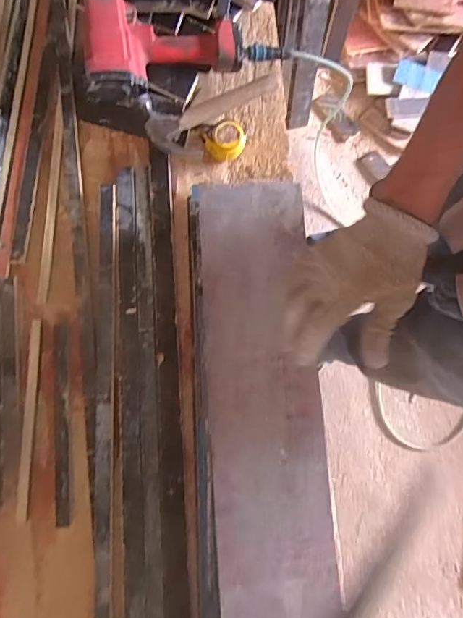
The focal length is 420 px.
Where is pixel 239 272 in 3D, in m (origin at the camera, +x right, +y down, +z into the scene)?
(0.010, -0.055, 0.605)

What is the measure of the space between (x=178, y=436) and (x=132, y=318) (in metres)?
0.191

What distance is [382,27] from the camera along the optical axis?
1.406 metres

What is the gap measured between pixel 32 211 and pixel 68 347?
0.754ft

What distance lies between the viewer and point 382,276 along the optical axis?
37.1cm

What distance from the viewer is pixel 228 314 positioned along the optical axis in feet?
1.990

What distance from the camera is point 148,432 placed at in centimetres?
66.0

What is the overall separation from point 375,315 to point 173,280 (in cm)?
37.1

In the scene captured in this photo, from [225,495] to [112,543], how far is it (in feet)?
0.614

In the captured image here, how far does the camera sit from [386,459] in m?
1.379

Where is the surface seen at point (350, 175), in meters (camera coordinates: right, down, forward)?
(0.417, -0.472, 1.450)

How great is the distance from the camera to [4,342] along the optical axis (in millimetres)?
647

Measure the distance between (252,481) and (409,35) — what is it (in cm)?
157.8

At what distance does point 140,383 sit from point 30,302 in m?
0.215

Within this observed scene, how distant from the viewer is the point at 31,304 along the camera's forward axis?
656 millimetres

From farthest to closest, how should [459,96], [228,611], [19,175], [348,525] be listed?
[348,525] → [19,175] → [228,611] → [459,96]

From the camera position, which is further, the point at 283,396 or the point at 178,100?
the point at 178,100

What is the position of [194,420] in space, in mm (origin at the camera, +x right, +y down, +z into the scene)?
(-58, 166, 671)

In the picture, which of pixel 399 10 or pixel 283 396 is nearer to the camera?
pixel 283 396

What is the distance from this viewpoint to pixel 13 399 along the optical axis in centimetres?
65.3

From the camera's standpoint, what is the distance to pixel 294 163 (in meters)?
1.419

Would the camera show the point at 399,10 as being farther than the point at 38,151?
Yes

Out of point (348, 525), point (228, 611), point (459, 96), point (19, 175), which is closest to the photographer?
point (459, 96)
